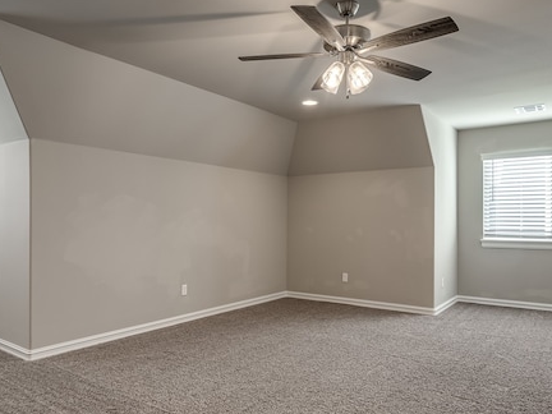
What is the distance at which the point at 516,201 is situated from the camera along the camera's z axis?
5.92 meters

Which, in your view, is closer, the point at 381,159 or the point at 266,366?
the point at 266,366

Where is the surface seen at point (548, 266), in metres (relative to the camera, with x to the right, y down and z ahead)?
(3.57, 0.78, 5.59)

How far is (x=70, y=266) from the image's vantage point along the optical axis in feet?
13.2

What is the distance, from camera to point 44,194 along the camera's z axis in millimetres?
3881

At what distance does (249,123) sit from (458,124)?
2866 mm

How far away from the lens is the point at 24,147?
152 inches

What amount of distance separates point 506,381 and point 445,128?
3.64 metres

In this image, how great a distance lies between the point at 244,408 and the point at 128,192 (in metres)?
2.68

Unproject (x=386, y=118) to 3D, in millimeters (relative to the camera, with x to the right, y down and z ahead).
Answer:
(1332, -1057, 5317)

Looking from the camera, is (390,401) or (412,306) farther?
(412,306)

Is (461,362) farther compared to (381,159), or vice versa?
(381,159)

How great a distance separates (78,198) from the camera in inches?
163

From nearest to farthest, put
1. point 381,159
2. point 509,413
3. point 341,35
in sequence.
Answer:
point 509,413 < point 341,35 < point 381,159

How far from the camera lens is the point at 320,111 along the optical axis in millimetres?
5402

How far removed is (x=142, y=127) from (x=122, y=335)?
2090mm

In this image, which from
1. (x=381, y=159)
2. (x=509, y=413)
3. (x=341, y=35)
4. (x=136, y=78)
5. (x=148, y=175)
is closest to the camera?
(x=509, y=413)

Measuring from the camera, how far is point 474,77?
405 centimetres

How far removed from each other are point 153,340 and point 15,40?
2.75m

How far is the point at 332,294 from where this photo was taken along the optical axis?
6.29 meters

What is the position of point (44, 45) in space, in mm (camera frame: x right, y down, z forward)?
(-1718, -1191, 3406)

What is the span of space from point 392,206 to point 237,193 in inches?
82.2

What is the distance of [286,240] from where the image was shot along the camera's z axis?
6.79 meters
